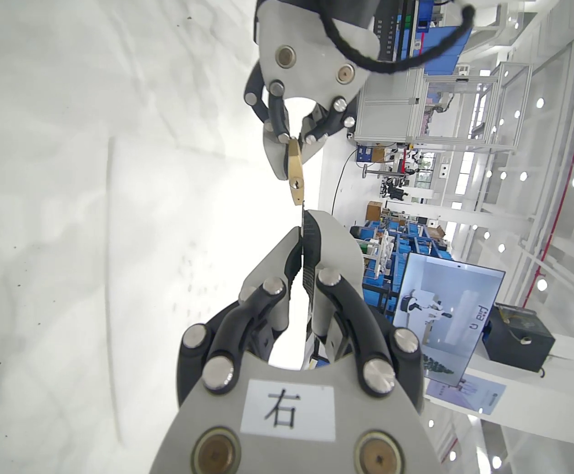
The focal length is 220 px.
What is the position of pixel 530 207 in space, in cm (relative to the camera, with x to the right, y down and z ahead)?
(482.9, -57.1, 388.4)

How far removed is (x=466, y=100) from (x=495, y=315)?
283.0cm

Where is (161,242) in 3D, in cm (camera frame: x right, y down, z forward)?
(-11.5, 0.4, 19.9)

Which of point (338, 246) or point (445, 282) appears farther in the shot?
point (445, 282)

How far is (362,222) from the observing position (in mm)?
5241

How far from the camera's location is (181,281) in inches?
8.92

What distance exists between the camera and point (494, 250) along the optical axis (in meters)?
4.547

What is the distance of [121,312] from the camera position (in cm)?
18.2

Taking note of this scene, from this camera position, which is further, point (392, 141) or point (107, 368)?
point (392, 141)

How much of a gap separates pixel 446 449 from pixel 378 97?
7.244 m

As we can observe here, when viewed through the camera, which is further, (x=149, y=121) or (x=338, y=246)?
(x=149, y=121)

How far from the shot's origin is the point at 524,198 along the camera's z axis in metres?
4.037

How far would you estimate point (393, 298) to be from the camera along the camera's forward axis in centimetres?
224.4

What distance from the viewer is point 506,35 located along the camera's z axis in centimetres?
353.6

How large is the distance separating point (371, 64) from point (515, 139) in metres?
3.159

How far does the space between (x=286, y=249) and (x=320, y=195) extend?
2.444 metres

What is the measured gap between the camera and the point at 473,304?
1716mm
